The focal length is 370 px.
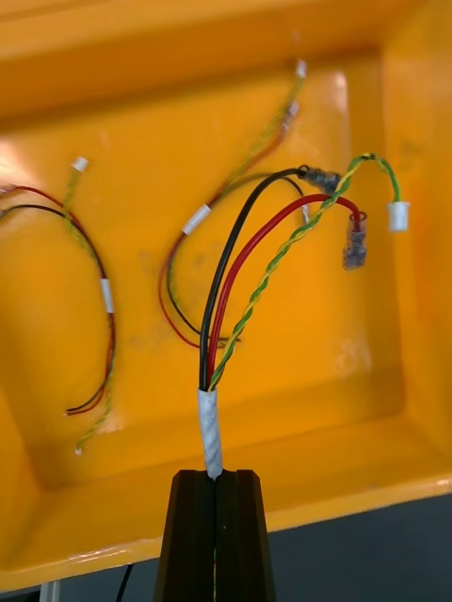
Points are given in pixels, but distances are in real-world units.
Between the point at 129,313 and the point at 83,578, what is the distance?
1.046 ft

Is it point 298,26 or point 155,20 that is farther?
point 298,26

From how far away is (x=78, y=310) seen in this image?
10.15 inches

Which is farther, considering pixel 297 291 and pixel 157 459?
pixel 157 459

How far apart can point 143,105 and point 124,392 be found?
0.647ft

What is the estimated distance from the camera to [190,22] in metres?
0.163

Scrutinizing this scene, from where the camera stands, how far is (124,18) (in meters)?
0.160

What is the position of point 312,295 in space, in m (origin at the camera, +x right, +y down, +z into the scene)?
(0.068, -0.004, 0.269)

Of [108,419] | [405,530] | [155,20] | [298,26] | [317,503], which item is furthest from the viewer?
[405,530]

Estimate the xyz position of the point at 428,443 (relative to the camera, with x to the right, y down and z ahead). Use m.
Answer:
(0.154, 0.104, 0.268)

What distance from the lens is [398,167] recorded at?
0.793 feet

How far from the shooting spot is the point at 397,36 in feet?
0.697

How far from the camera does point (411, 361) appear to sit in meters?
0.279

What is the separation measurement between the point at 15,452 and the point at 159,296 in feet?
0.534

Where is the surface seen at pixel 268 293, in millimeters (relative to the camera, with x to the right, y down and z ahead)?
(36, -5, 265)

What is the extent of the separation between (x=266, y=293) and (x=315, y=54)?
0.154 m

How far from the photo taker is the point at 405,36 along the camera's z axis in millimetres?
208

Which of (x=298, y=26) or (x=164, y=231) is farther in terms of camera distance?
(x=164, y=231)

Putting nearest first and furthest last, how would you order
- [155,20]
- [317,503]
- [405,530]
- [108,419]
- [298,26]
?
[155,20], [298,26], [317,503], [108,419], [405,530]

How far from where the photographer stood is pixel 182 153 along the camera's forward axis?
9.29 inches

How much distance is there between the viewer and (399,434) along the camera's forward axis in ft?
0.928

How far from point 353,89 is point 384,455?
9.91 inches

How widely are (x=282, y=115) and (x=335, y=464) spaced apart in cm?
24.3
